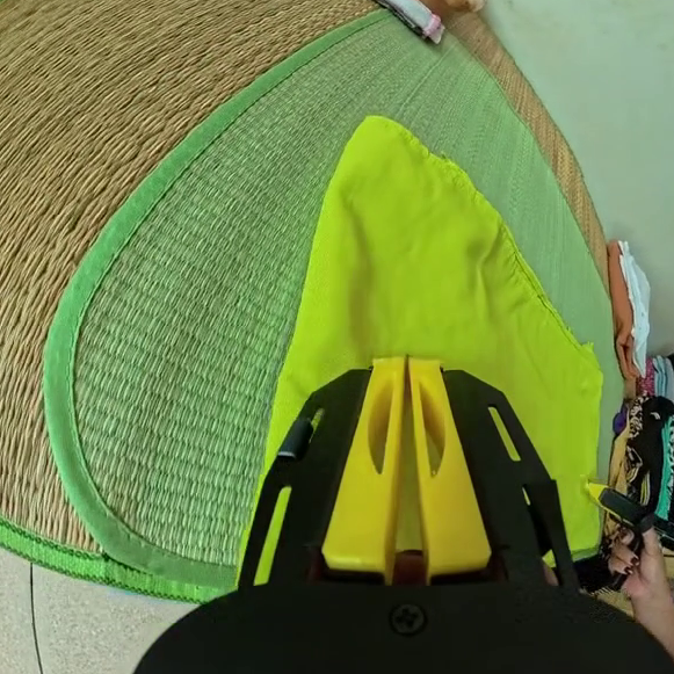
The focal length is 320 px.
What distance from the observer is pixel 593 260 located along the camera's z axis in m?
0.72

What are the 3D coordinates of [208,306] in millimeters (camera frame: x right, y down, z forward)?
(-71, -17, 176)

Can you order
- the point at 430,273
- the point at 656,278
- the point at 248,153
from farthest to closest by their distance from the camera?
the point at 656,278, the point at 430,273, the point at 248,153

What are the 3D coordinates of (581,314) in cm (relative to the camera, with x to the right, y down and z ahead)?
(51.2, -6.1, 55.8)

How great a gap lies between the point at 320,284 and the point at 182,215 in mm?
96

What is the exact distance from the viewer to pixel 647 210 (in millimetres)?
748

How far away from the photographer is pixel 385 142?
26.7 centimetres

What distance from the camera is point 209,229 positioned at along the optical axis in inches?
7.19

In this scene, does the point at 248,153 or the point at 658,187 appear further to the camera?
the point at 658,187

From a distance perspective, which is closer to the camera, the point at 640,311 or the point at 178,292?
the point at 178,292

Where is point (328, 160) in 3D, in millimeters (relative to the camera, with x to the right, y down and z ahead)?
(-12, -142, 246)

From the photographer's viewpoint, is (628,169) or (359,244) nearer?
(359,244)

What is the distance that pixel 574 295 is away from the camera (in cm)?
54.6

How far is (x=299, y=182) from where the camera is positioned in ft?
0.74

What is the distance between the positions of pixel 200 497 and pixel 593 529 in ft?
2.62

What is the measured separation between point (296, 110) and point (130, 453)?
261 mm

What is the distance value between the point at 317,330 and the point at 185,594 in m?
0.18

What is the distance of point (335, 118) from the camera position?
0.26 meters

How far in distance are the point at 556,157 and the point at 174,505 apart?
0.98 m

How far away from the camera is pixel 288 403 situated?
190 millimetres

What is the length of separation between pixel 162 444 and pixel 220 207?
137mm

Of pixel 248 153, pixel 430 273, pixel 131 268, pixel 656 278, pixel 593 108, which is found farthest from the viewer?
pixel 656 278

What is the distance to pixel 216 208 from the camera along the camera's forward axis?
0.614 ft
